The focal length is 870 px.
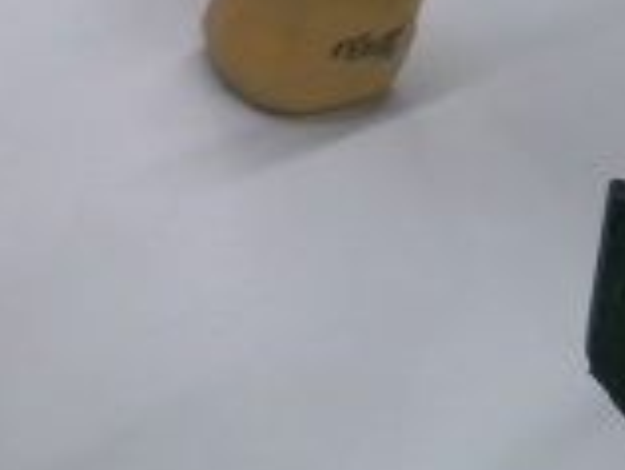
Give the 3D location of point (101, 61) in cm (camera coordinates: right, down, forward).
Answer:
(-8.6, -7.0, 34.0)

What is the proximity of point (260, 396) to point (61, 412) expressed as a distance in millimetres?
55

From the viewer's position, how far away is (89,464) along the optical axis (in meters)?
0.216

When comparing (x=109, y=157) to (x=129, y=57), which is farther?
(x=129, y=57)

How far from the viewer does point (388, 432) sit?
0.810ft

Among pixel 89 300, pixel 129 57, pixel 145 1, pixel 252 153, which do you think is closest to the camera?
pixel 89 300

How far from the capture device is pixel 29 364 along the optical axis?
0.232 metres

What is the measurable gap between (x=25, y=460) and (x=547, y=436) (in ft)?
0.476

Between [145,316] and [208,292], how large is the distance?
0.023m

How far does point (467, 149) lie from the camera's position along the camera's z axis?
1.159 ft

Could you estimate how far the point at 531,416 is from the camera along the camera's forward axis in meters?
0.264

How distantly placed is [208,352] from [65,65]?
146mm

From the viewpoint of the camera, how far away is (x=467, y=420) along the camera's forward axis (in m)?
0.256

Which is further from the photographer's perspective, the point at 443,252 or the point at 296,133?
the point at 296,133

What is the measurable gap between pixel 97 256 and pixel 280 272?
0.058 metres

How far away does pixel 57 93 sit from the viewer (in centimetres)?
31.8

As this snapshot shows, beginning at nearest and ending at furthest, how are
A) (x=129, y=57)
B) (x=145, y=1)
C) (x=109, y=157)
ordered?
(x=109, y=157) → (x=129, y=57) → (x=145, y=1)

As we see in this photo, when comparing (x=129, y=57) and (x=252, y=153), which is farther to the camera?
(x=129, y=57)

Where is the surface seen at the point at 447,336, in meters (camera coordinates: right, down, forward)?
(0.041, 0.031, 0.278)

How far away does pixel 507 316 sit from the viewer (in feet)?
0.954

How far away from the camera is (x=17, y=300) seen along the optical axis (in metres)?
0.246

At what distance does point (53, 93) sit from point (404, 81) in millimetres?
151

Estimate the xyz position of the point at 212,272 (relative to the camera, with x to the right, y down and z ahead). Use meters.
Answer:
(-0.032, 0.012, 0.272)
